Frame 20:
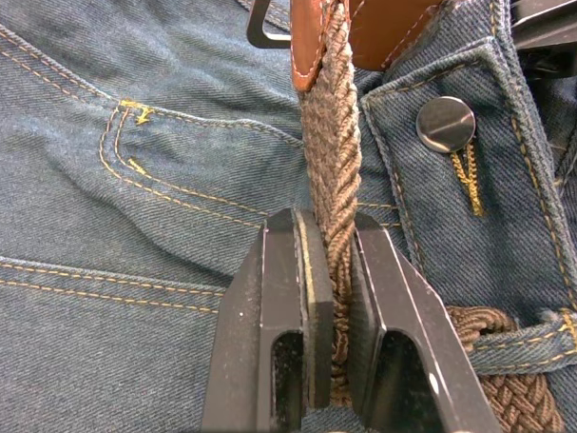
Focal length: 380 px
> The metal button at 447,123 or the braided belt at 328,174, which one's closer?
The braided belt
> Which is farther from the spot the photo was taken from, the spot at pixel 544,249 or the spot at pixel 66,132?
The spot at pixel 66,132
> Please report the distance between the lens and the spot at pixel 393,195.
Approximately 11.2 cm
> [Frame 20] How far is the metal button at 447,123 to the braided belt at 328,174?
Approximately 4.6 cm
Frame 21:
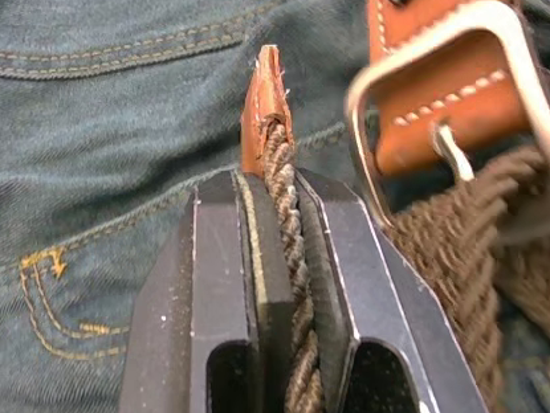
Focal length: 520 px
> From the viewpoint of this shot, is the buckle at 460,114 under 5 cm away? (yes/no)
No
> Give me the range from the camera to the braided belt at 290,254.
Approximately 7.1 cm
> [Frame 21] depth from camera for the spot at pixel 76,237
Approximately 15.5 cm
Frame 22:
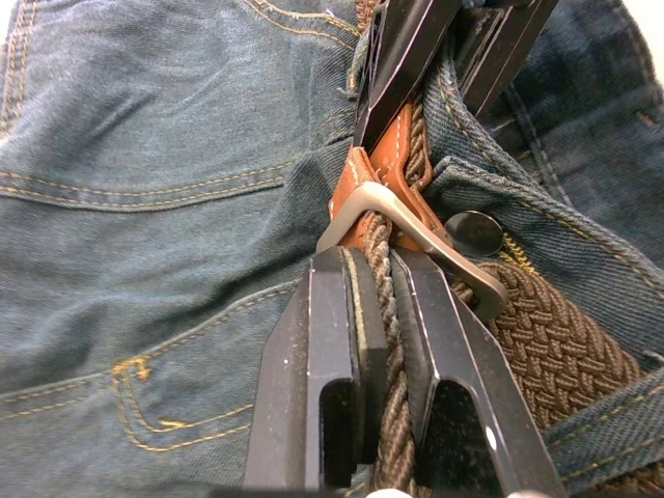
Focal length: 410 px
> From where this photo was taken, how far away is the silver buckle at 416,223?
Approximately 8.4 cm
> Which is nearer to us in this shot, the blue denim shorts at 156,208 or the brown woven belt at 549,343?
The brown woven belt
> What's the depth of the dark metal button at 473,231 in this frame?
Approximately 9.9 cm
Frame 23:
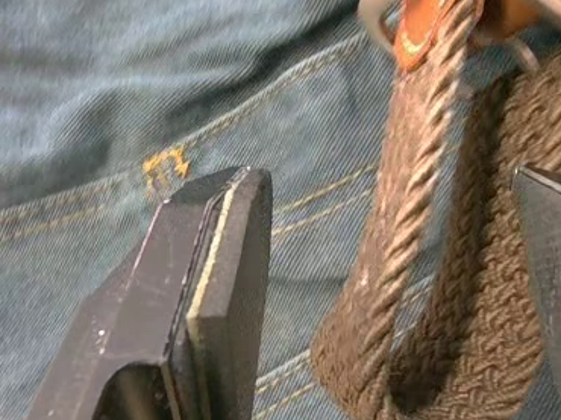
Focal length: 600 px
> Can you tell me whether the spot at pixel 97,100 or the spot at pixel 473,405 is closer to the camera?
The spot at pixel 473,405
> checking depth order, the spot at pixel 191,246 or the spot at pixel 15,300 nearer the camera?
The spot at pixel 191,246
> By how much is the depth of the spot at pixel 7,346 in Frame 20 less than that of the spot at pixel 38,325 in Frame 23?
10.2 cm
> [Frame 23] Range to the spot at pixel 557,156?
Approximately 9.9 cm
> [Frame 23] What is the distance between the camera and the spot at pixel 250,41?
Approximately 17.7 cm
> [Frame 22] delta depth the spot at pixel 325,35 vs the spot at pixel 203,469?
Approximately 5.8 cm
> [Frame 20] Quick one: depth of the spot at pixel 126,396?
Approximately 9.8 cm
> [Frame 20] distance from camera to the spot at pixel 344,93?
Approximately 6.9 cm
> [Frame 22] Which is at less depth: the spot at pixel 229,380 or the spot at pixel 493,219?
The spot at pixel 493,219
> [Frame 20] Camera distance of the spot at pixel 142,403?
Approximately 9.7 cm
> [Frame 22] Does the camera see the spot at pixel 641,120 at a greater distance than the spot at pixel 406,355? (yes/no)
Yes
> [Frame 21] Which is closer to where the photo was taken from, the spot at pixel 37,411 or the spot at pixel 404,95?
The spot at pixel 404,95
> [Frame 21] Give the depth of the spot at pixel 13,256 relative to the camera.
Approximately 15.7 cm
